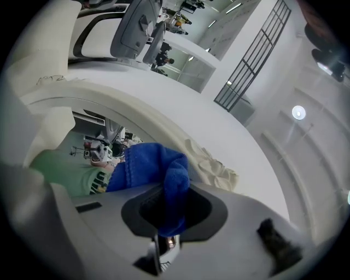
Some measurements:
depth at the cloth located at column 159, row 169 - 4.2 inches
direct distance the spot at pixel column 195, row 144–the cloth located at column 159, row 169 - 2.9 inches
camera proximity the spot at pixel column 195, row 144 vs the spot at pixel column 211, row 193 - the spot at pixel column 211, row 193
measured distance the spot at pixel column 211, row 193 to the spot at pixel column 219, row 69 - 102.8 inches
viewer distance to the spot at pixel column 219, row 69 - 62.8 inches
